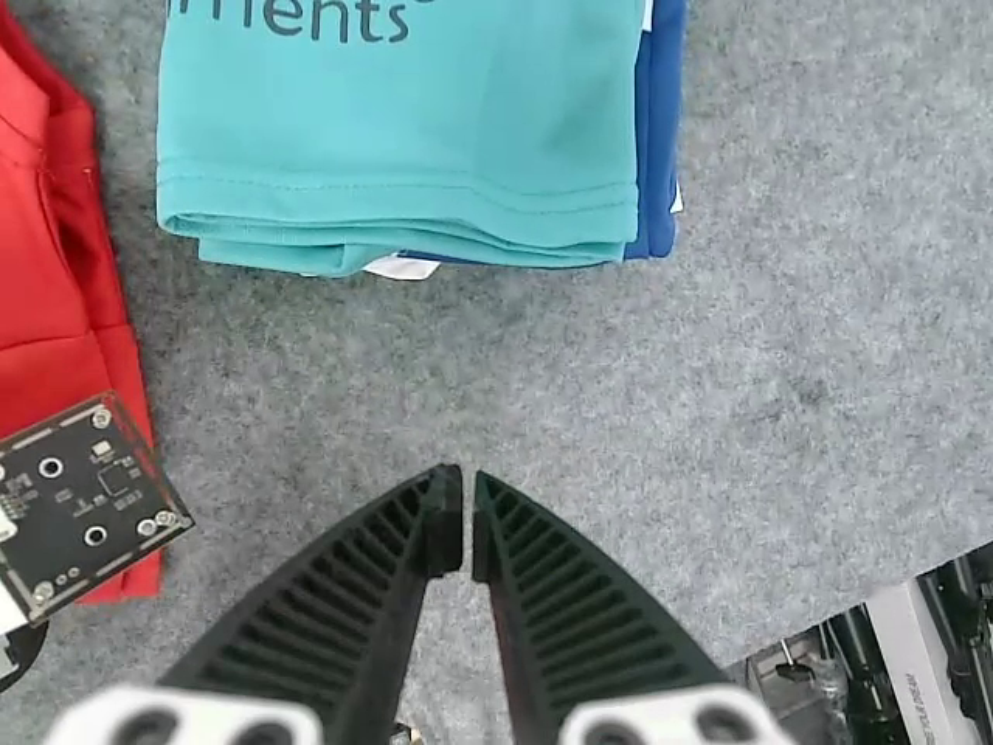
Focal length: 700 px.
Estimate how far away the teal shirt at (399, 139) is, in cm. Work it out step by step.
Physical size: about 15.6 cm
Edge pixels: (157, 139), (677, 139)
Apparent size = 677 - 157 = 520 px
Depth = focal length * physical size / apparent size = 700 * 15.6 / 520 = 21.0 cm
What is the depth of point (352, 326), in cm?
26.7
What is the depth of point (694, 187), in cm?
28.5
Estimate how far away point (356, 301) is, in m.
0.266
